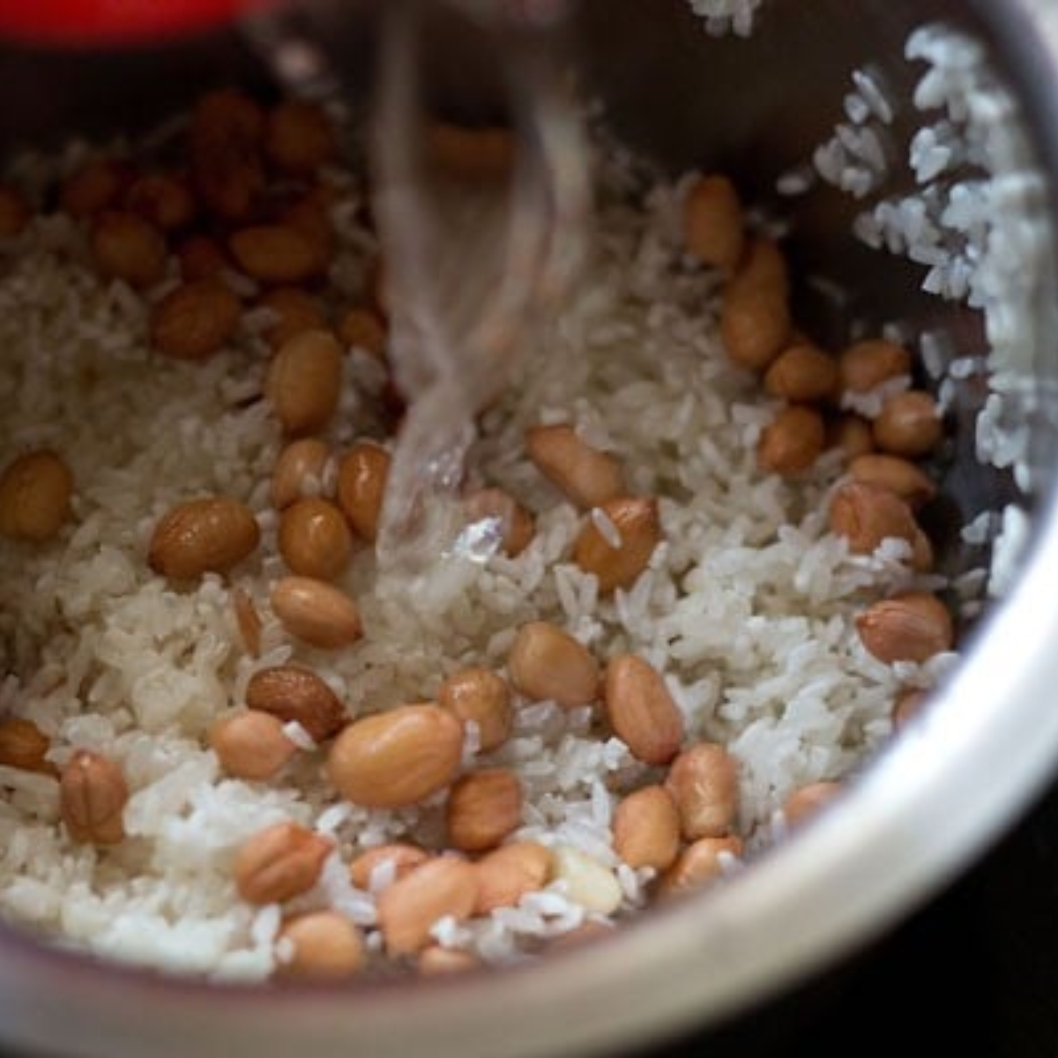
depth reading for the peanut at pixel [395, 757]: 35.4 centimeters
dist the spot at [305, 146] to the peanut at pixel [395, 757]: 8.6 centimeters
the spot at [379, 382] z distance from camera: 38.8 centimeters
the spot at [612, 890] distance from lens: 35.0 centimeters
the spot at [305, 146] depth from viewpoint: 40.2 centimeters
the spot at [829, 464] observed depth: 38.4 centimeters
